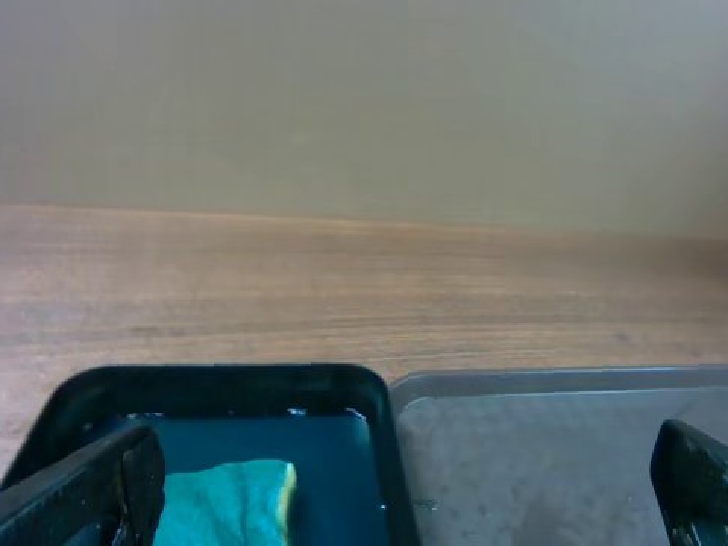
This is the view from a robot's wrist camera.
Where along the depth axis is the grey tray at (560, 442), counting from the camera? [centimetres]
33.0 cm
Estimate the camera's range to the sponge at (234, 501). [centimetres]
23.9 cm
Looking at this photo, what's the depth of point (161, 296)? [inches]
17.3 in
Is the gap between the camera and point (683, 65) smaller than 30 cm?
no
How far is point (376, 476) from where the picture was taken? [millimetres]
289 mm
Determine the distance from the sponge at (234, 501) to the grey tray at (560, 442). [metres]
0.218 m
